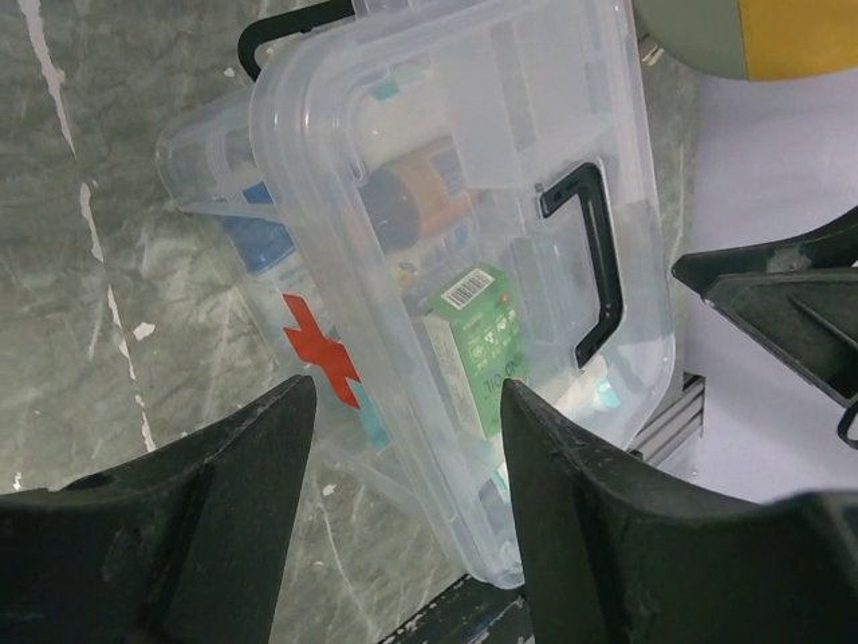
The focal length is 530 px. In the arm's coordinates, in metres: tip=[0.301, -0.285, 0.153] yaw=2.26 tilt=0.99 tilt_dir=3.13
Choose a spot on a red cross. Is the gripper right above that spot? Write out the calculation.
Red cross: at (319, 352)
Where the gripper would land: (393, 379)
Offset right in the image ~ 0.015 m, after correcting for the viewing angle (in raw pixels, the point is left of the landing spot)
Offset up in the image ~ -0.005 m, after correcting for the viewing angle (in raw pixels, the point is above the landing spot)
Image right, in the arm's axes = (cos(yaw), sin(yaw)) = (cos(2.26), sin(2.26)) = (-0.636, 0.772)
Image up, in the arm's axes = (-sin(yaw), cos(yaw)) = (-0.772, -0.636)
Move = offset right * image right + offset up * image up = 0.015 * (-0.636, 0.772) + (-0.005) * (-0.772, -0.636) = (-0.006, 0.015) m
New position = tip + move = (0.301, -0.285) + (-0.006, 0.015) = (0.295, -0.270) m
Distance to move = sqrt((-0.006)**2 + 0.015**2) = 0.016 m
Lined up (within 0.02 m)? 0.016 < 0.02, so yes
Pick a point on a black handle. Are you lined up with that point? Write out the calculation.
Black handle: at (585, 184)
Where the gripper would land: (393, 379)
Offset right in the image ~ 0.092 m
Offset up in the image ~ 0.063 m
Image right, in the arm's axes = (cos(yaw), sin(yaw)) = (cos(2.26), sin(2.26)) = (-0.636, 0.772)
Image up, in the arm's axes = (-sin(yaw), cos(yaw)) = (-0.772, -0.636)
Move = offset right * image right + offset up * image up = 0.092 * (-0.636, 0.772) + 0.063 * (-0.772, -0.636) = (-0.107, 0.031) m
New position = tip + move = (0.301, -0.285) + (-0.107, 0.031) = (0.194, -0.254) m
Distance to move = sqrt((-0.107)**2 + 0.031**2) = 0.111 m
Lined up (within 0.02 m)? 0.111 >= 0.02, so no
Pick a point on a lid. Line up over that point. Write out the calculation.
Lid: at (484, 255)
Where the gripper would land: (393, 379)
Offset right in the image ~ 0.042 m
Offset up in the image ~ 0.037 m
Image right, in the arm's axes = (cos(yaw), sin(yaw)) = (cos(2.26), sin(2.26)) = (-0.636, 0.772)
Image up, in the arm's axes = (-sin(yaw), cos(yaw)) = (-0.772, -0.636)
Move = offset right * image right + offset up * image up = 0.042 * (-0.636, 0.772) + 0.037 * (-0.772, -0.636) = (-0.055, 0.009) m
New position = tip + move = (0.301, -0.285) + (-0.055, 0.009) = (0.246, -0.276) m
Distance to move = sqrt((-0.055)**2 + 0.009**2) = 0.056 m
Lined up before moving (within 0.02 m)? 0.056 >= 0.02, so no
